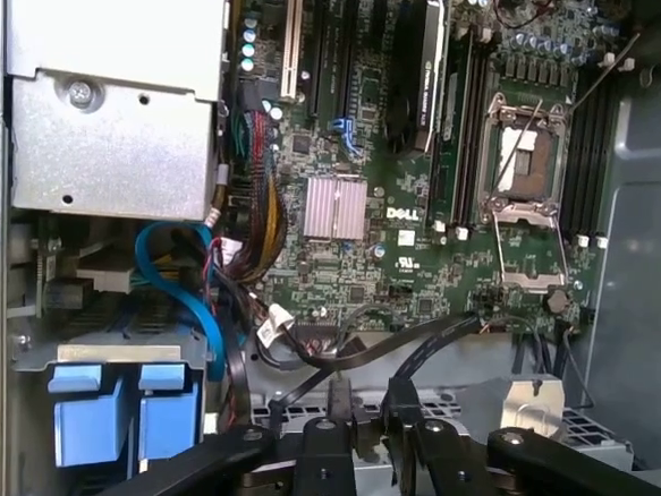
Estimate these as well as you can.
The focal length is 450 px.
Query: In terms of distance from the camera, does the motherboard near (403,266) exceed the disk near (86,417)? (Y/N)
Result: Y
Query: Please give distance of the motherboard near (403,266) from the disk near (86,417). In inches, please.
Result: 9.2 in
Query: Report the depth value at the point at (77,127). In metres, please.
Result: 0.151 m
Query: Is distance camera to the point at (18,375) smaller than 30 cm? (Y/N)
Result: Y
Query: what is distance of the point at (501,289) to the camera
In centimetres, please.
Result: 35.5 cm
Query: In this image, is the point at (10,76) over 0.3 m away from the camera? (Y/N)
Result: N
